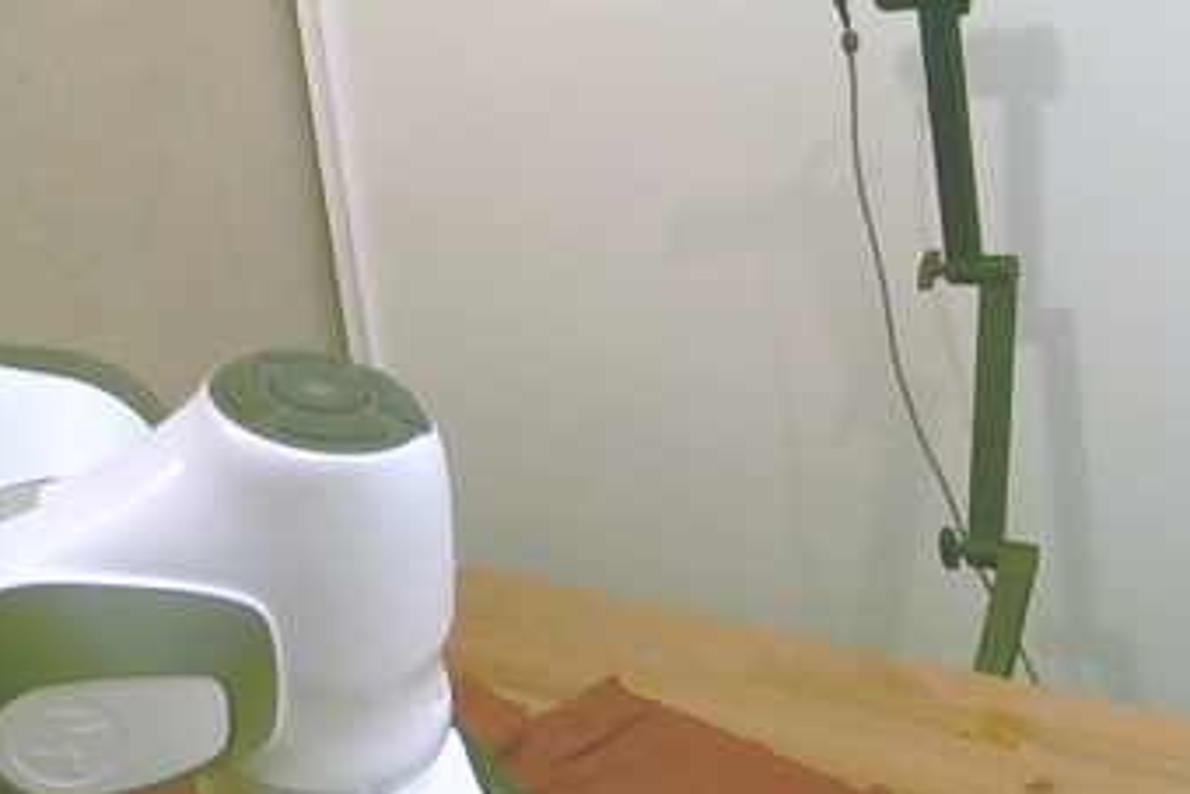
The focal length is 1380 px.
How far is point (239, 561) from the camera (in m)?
0.409
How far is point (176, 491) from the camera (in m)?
0.407
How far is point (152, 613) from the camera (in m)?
0.397
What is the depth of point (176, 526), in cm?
40.5
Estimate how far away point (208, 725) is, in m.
0.411
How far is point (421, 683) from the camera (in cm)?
45.7
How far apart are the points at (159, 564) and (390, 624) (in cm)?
7.5
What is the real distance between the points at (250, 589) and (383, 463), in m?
0.055
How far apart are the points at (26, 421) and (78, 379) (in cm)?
3.6
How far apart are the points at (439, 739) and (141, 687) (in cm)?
12.2
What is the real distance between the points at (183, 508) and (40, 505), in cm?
4.7
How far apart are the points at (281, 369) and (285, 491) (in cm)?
4.8
